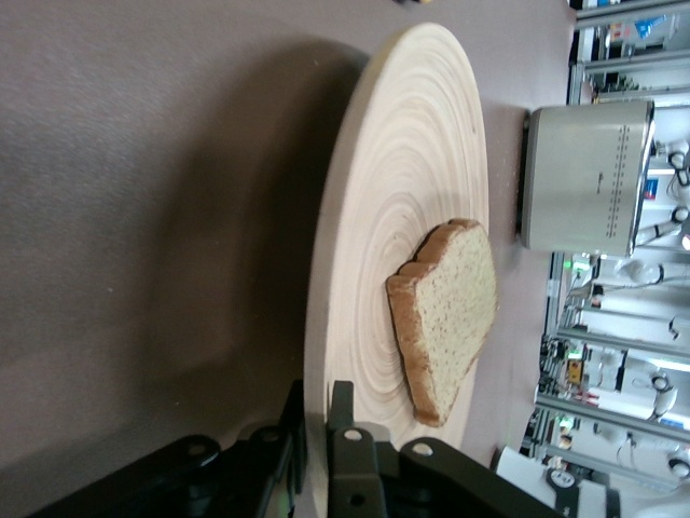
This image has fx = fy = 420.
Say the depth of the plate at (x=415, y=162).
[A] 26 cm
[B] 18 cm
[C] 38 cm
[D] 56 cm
[A]

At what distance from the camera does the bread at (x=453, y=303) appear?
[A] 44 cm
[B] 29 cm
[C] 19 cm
[B]

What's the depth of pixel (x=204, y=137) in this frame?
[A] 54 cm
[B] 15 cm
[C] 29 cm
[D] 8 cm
[B]

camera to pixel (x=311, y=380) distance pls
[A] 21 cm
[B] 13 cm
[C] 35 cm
[B]

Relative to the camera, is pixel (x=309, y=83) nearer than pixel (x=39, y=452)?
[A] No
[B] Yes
[A]

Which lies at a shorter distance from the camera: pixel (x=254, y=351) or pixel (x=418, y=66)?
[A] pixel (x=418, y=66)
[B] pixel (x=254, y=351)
[B]

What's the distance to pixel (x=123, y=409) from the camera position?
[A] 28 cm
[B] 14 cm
[B]

